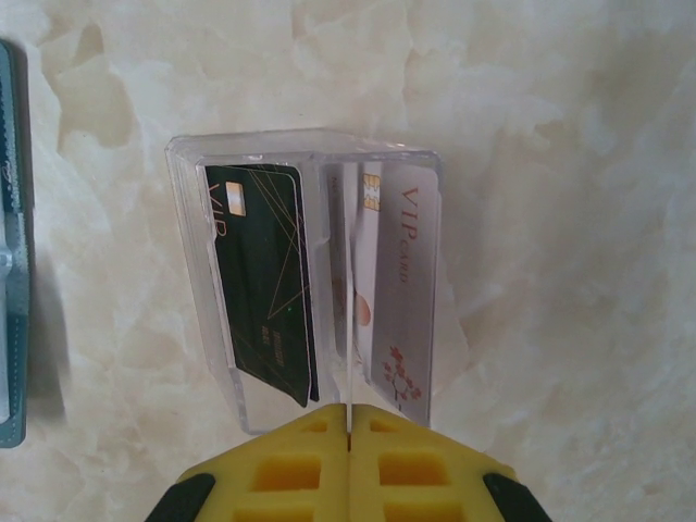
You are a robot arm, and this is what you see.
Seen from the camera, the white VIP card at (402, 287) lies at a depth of 135 millimetres.
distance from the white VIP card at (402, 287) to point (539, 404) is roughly 163 millimetres
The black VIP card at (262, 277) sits 147 millimetres from the camera.
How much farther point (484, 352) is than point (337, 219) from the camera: 74 millimetres.
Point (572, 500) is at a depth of 288 millimetres.
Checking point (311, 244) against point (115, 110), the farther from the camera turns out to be point (115, 110).
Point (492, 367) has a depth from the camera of 229 millimetres.
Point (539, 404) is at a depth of 246 millimetres.
